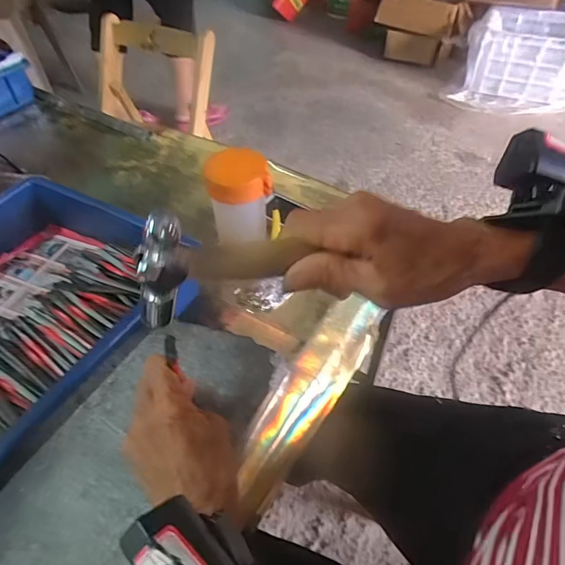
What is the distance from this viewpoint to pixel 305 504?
862mm

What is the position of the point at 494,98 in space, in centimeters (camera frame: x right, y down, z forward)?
(94.7, -82.2, 193.7)

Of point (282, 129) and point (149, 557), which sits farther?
point (282, 129)

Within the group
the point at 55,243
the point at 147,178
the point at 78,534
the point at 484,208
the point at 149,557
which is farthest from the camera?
the point at 484,208

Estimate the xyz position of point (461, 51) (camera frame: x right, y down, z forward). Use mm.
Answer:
(847, -1093, 2056)

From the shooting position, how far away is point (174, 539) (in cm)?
20.6

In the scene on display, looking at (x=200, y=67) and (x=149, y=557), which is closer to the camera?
(x=149, y=557)

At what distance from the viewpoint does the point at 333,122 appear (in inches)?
69.96

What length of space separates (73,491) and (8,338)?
18.3 centimetres

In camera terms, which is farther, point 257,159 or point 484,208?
point 484,208

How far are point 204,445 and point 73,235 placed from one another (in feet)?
1.392

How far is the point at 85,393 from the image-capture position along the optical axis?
0.381 metres

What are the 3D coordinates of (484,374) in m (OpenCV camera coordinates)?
(0.489, 0.224, 1.052)

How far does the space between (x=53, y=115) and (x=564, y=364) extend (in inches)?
48.78

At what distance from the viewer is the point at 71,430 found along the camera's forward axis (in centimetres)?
35.7

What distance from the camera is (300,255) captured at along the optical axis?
238 mm

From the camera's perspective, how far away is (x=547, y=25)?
6.420ft

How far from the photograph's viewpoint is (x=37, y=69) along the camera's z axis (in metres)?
1.709

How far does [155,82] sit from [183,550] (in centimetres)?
201.1

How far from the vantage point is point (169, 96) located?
1.922 meters

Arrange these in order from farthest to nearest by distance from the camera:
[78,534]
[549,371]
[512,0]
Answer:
[512,0], [549,371], [78,534]

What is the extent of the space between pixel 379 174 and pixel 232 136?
23.58 inches

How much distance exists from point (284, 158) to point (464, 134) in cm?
73.9
